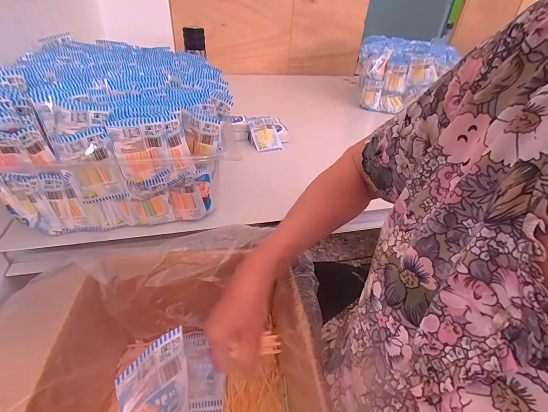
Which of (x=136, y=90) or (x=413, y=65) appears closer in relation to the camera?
(x=136, y=90)

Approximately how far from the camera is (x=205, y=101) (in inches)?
16.48

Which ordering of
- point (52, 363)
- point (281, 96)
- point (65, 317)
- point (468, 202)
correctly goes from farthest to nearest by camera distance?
point (281, 96) → point (65, 317) → point (52, 363) → point (468, 202)

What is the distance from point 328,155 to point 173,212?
2.465 feet

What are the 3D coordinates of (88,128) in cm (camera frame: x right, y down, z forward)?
(-23.0, -9.5, 36.1)

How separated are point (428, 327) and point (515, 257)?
0.245ft

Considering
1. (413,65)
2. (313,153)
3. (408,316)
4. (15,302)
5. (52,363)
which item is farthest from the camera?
(313,153)

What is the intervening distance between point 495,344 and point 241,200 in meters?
0.904

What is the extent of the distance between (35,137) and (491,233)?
1.402 ft

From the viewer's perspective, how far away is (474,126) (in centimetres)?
21.9

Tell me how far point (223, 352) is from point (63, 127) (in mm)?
323

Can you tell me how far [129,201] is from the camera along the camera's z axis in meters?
0.432

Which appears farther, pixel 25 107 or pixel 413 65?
pixel 413 65

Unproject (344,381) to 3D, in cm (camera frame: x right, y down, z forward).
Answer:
(6.7, 16.6, 27.6)

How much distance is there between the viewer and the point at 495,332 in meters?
0.164

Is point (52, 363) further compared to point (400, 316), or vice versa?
point (52, 363)

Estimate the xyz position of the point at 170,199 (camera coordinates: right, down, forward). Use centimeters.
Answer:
(-16.2, -1.0, 45.6)

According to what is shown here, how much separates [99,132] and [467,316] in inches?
16.43

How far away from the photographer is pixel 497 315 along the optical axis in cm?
16.7

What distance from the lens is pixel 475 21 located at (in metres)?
1.571

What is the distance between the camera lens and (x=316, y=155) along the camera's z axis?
1.090 metres

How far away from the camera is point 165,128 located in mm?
371

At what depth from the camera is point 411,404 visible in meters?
0.206
